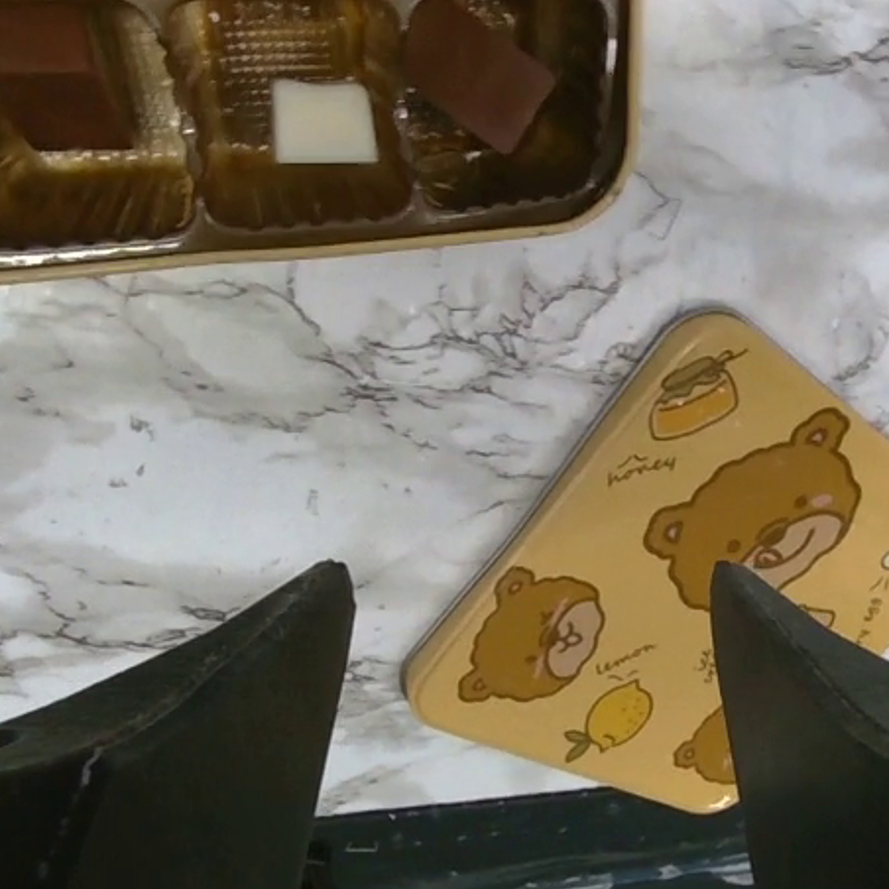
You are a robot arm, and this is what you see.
Looking down the gripper's axis, the fingertips are behind the gold tray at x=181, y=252 by 2.4 in.
To be level with the yellow lid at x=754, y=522, the gripper must still advance 4.1 in.
The approach depth from the fingertips to the chocolate is about 3.0 in.
